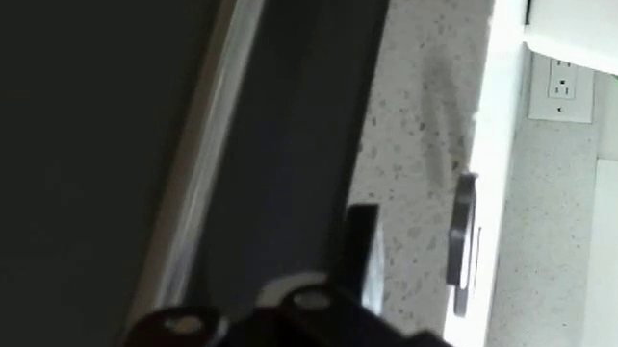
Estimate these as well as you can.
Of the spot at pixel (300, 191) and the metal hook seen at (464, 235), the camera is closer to the metal hook seen at (464, 235).
